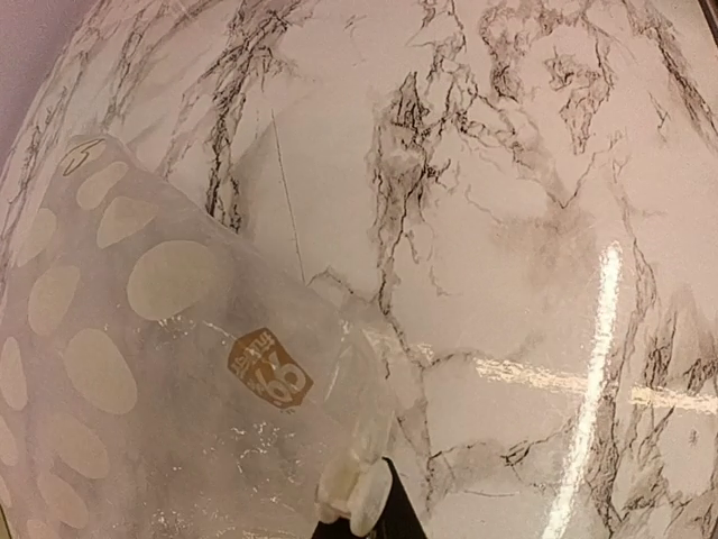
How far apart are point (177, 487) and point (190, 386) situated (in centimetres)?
6.1

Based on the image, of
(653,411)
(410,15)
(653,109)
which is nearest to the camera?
(653,411)

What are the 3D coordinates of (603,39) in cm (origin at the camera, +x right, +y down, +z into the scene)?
(14.7, -14.7, 17.1)

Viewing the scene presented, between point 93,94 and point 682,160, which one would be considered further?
point 93,94

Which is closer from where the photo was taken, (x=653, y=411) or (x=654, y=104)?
(x=653, y=411)

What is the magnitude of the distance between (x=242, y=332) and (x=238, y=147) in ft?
0.362

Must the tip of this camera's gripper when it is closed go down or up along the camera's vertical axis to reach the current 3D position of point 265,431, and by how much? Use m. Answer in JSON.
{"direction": "down", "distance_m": 0.021}

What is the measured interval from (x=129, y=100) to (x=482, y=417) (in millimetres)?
339

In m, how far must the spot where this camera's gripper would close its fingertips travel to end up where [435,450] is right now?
0.070

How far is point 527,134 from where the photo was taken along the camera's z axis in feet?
0.561

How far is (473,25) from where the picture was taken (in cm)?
19.2

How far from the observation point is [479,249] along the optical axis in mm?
166

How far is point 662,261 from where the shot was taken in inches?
5.65

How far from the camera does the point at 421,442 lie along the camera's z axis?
0.508 ft

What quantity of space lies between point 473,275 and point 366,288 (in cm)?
4.9

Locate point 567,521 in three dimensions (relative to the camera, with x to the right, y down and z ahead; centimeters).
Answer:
(9.2, 11.1, 13.1)

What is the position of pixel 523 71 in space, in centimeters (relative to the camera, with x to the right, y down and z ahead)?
(8.8, -11.5, 17.8)

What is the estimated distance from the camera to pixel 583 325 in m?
0.148

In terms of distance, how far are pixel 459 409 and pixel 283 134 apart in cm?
17.1

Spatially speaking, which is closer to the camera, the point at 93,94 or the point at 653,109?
the point at 653,109

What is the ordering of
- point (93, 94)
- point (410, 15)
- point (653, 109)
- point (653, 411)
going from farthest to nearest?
1. point (93, 94)
2. point (410, 15)
3. point (653, 109)
4. point (653, 411)

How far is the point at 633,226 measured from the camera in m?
0.150

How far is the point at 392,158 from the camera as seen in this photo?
18.4cm

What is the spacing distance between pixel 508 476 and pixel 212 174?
22.5 centimetres

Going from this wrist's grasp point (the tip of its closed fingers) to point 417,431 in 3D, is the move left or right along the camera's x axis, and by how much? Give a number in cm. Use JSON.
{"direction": "right", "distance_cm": 2.2}

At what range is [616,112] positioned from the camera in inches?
6.37

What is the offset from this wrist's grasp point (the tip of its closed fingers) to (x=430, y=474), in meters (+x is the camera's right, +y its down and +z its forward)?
(0.028, 0.034, 0.058)
